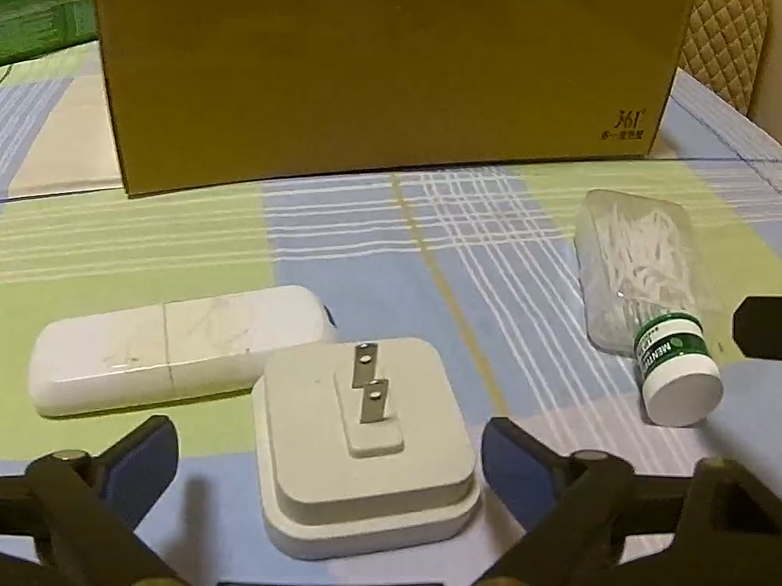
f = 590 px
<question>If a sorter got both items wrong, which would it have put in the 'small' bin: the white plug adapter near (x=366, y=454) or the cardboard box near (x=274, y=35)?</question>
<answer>The cardboard box.</answer>
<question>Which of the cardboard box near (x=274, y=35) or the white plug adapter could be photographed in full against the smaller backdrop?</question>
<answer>The white plug adapter.</answer>
